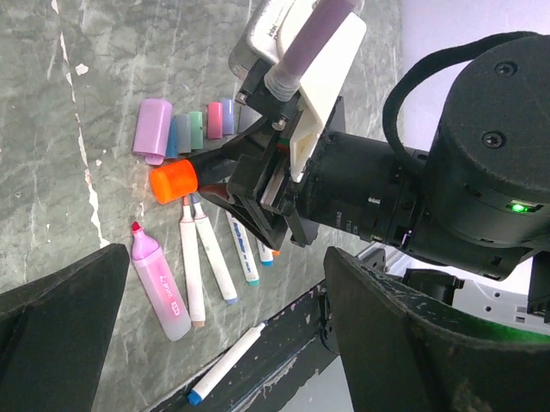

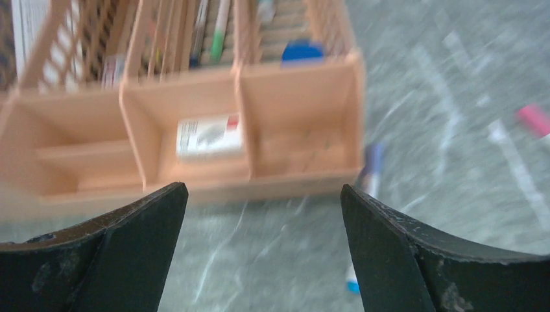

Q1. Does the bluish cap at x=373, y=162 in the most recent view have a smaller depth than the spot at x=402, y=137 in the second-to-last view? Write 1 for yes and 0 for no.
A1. 1

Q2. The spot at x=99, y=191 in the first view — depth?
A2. 0.241 m

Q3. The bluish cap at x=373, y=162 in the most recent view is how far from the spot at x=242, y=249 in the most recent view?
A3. 0.131 m

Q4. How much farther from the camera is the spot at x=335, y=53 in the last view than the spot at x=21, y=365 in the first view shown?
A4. 0.162 m

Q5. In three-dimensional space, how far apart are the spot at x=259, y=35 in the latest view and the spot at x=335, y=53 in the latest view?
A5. 0.116 m

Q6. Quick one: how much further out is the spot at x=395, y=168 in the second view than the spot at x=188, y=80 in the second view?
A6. 0.051 m

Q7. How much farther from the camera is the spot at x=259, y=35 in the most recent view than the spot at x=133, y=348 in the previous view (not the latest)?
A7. 0.045 m

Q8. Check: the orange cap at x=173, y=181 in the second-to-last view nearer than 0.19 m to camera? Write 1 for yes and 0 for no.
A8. 0

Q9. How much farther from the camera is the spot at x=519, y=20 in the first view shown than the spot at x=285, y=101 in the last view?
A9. 0.400 m

